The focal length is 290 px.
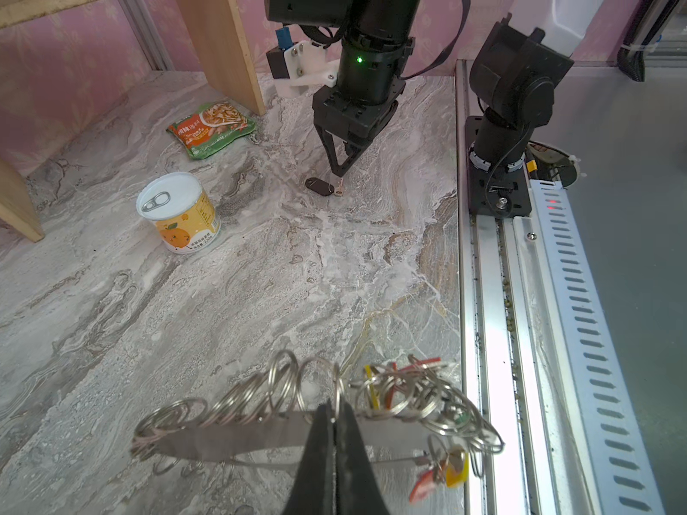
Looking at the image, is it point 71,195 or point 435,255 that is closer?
point 435,255

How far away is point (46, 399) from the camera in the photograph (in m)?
0.272

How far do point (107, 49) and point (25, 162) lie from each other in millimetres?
296

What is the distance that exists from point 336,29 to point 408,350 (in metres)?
0.284

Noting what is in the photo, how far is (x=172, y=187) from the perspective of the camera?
0.342 m

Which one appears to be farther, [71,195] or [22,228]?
[71,195]

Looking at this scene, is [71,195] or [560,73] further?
[71,195]

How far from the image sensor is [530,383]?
0.260 meters

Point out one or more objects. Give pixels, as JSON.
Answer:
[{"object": "keyring", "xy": [320, 186]}]

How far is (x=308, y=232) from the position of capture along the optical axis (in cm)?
37.1

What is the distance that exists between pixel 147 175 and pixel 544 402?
58.2 cm

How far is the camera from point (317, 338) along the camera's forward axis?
0.292 meters

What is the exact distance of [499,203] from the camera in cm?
36.1

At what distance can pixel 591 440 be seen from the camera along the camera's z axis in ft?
0.766

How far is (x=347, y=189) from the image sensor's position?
0.410 m

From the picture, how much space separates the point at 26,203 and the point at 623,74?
3.307 ft

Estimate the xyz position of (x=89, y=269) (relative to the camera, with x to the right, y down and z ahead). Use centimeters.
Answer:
(-32.3, 1.4, 35.8)

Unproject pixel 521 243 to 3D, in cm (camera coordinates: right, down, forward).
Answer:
(20.4, -1.5, 33.9)
